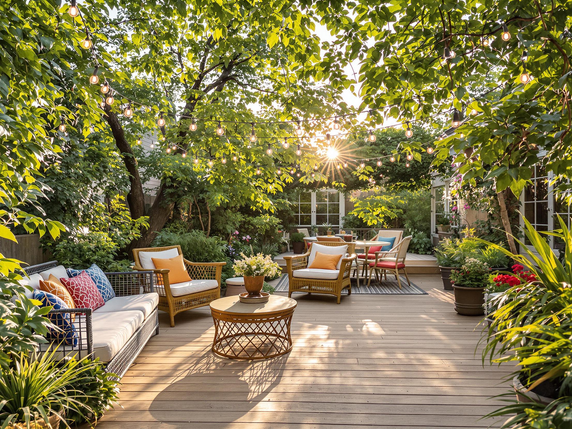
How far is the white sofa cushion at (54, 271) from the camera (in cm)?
358.2
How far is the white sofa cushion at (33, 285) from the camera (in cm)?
303.5
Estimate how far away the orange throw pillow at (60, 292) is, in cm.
305.3
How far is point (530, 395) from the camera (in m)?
1.76
